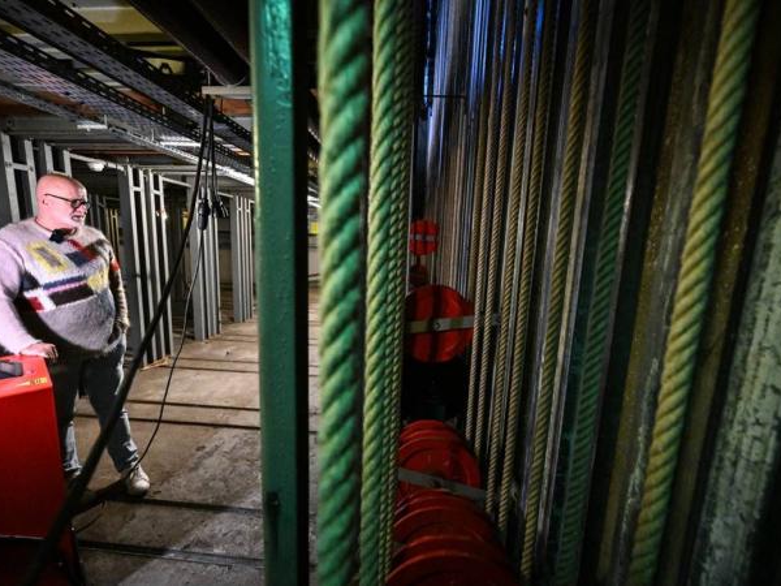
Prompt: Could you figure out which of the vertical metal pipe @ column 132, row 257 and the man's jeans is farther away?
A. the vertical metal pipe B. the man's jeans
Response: A. the vertical metal pipe

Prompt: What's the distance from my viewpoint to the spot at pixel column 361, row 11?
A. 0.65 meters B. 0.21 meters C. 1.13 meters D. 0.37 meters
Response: A. 0.65 meters

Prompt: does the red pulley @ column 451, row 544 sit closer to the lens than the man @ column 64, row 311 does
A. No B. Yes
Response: B. Yes

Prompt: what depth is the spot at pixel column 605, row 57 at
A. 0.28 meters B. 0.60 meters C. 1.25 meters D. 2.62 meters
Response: C. 1.25 meters

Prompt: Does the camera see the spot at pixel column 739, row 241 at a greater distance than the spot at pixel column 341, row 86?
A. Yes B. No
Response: A. Yes

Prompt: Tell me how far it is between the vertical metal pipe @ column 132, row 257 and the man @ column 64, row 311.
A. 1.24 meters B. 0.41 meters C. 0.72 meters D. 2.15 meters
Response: D. 2.15 meters

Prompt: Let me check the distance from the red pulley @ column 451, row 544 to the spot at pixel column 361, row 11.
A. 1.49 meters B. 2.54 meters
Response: A. 1.49 meters

